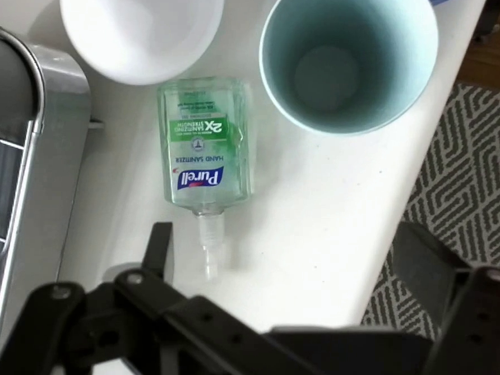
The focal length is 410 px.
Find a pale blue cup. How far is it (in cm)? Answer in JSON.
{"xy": [350, 52], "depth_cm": 32.5}
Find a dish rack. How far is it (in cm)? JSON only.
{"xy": [53, 164], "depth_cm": 29.4}
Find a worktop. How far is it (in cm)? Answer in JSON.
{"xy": [311, 226], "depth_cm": 35.5}
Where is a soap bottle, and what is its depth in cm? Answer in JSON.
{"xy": [204, 147], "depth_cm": 32.4}
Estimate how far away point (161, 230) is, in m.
0.146
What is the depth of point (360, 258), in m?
0.350
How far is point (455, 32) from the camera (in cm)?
31.6
